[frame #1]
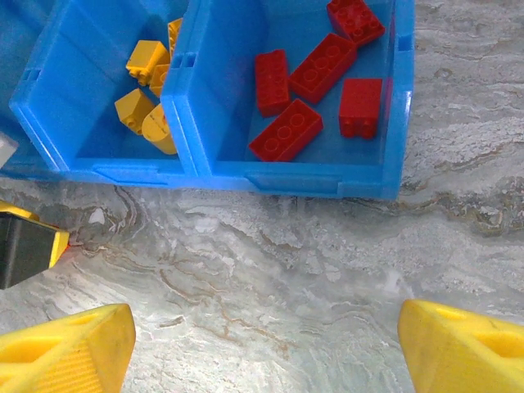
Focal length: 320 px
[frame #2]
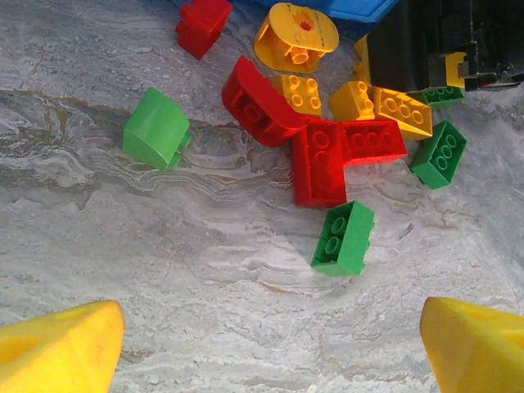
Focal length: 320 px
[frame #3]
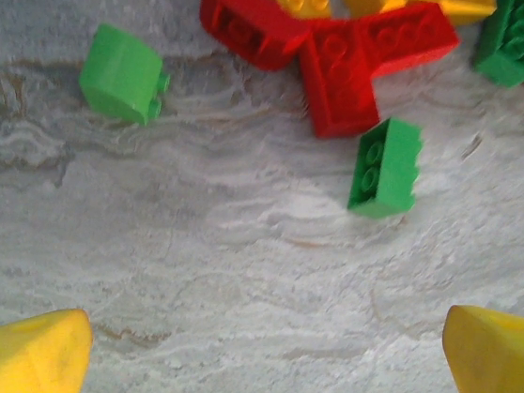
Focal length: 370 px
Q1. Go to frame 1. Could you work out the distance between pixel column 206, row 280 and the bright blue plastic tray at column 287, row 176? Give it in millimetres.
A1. About 124 millimeters

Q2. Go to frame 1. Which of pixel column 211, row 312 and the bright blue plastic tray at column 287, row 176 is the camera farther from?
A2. Pixel column 211, row 312

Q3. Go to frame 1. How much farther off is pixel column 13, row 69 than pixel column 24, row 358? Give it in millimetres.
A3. About 319 millimeters

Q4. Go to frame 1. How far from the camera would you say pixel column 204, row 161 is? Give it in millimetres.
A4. About 248 millimeters

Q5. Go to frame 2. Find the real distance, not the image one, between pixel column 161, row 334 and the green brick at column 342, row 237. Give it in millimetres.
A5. About 129 millimeters

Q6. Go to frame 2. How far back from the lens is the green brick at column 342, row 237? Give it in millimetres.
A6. About 221 millimeters

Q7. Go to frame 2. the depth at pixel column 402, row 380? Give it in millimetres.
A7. About 239 millimeters

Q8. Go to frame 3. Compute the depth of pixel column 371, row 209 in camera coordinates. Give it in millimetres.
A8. About 198 millimeters

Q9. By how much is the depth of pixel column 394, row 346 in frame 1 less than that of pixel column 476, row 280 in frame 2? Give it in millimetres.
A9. 72 millimeters

